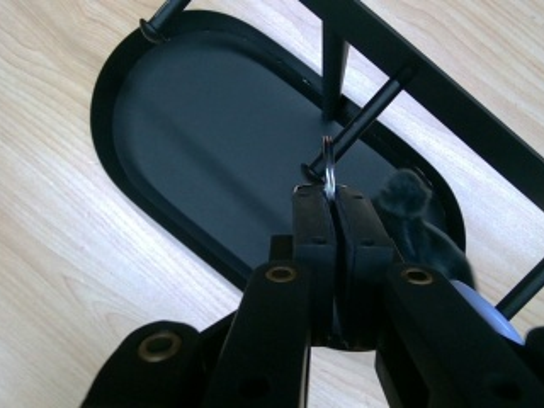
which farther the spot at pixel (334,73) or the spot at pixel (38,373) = the spot at pixel (38,373)
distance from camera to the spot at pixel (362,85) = 28.8 cm
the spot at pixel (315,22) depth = 29.1 cm
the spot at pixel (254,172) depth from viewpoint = 29.2 cm
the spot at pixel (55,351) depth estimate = 30.7 cm
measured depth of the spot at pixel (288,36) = 29.3 cm
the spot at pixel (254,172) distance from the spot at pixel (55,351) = 21.5 cm
